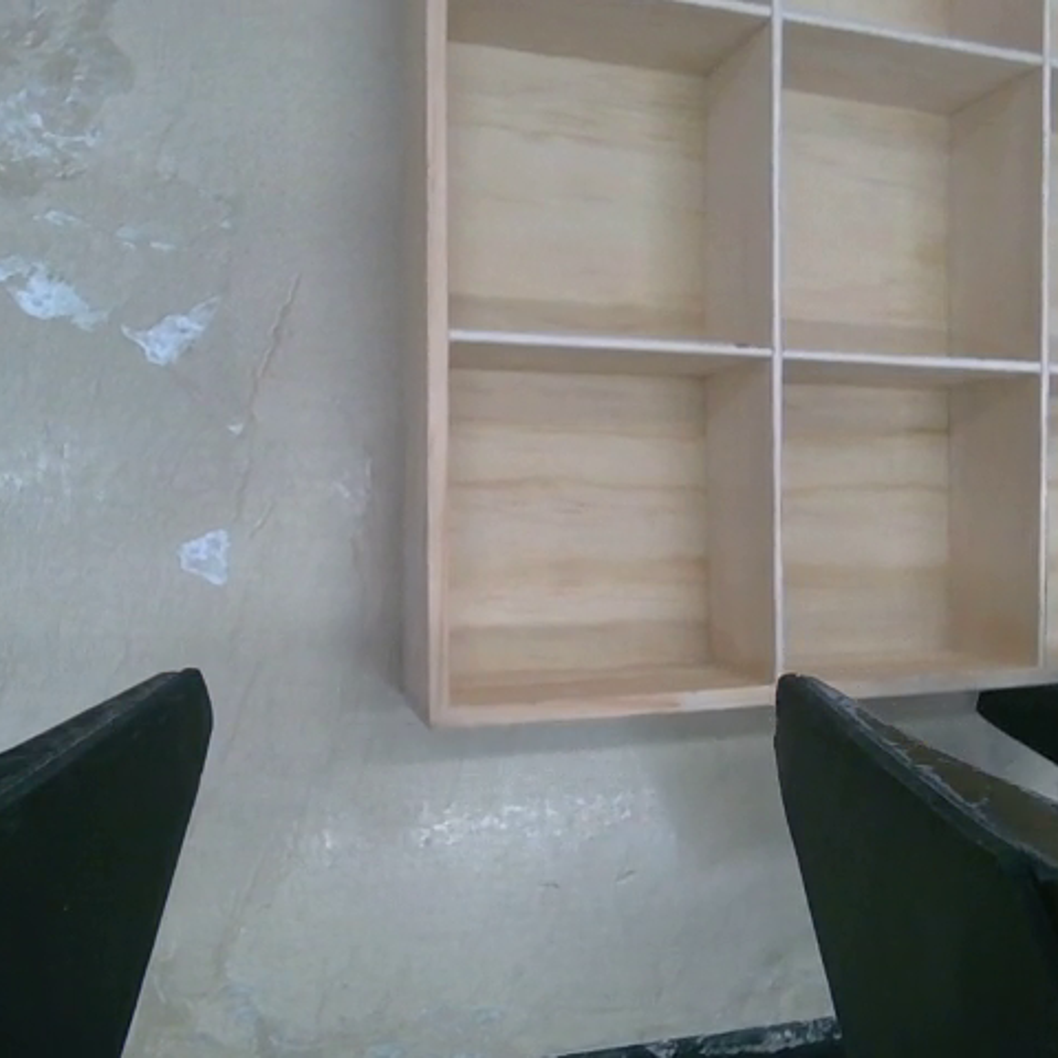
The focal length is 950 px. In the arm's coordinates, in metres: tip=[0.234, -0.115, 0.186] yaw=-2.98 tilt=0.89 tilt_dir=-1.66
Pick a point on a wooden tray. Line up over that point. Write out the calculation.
Wooden tray: at (933, 296)
Spot straight below the gripper: (351, 613)
Error right in the image ≈ 0.227 m
Error up in the image ≈ 0.124 m
Image right, in the arm's axes = (cos(yaw), sin(yaw)) = (cos(-2.98), sin(-2.98)) = (-0.987, -0.161)
Image up, in the arm's axes = (-sin(yaw), cos(yaw)) = (0.161, -0.987)
Move = error right × image right + error up × image up = 0.227 × (-0.987, -0.161) + 0.124 × (0.161, -0.987) = (-0.204, -0.159) m
New position = tip + move = (0.234, -0.115) + (-0.204, -0.159) = (0.030, -0.274) m
Distance to move = √((-0.204)² + (-0.159)²) = 0.259 m
Lined up before moving (within 0.02 m)? 0.259 ≥ 0.02, so no
